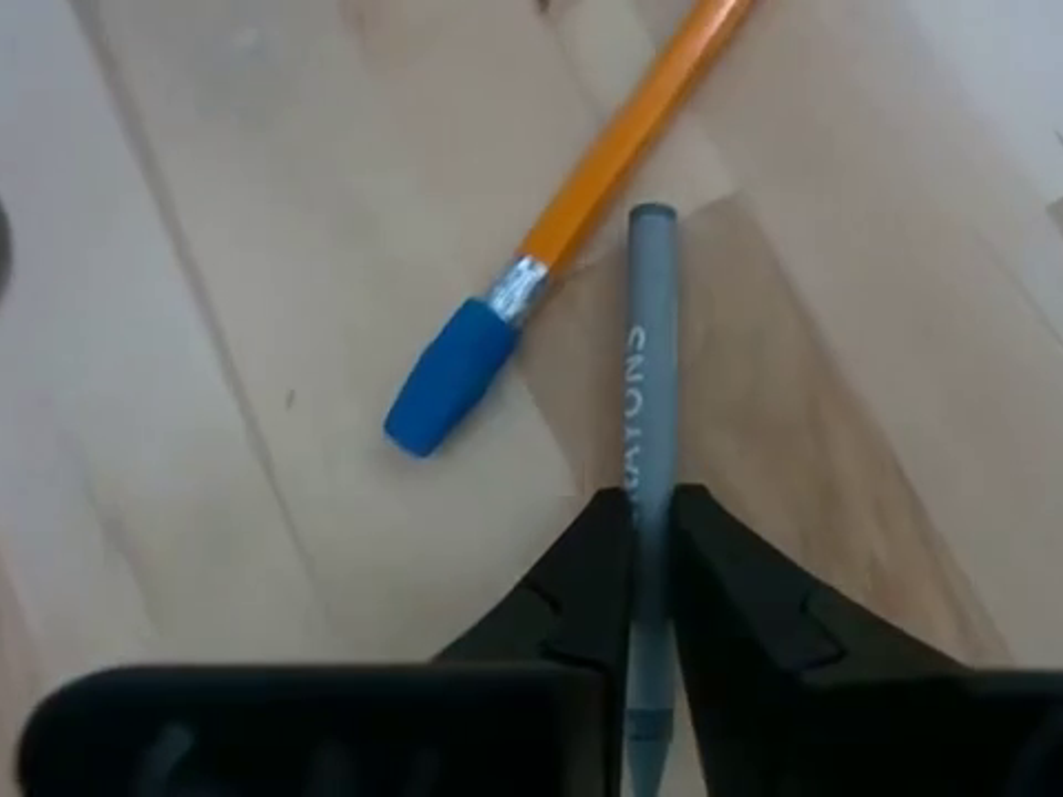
Please estimate how far the grey pen located at x=641, y=749 lies from the blue eraser cap located at x=463, y=357. I need it in inches. Round it.

2 inches

Compute the depth of the grey pen located at x=641, y=749 in camera coordinates. I need it in inches. Round it.

3 inches

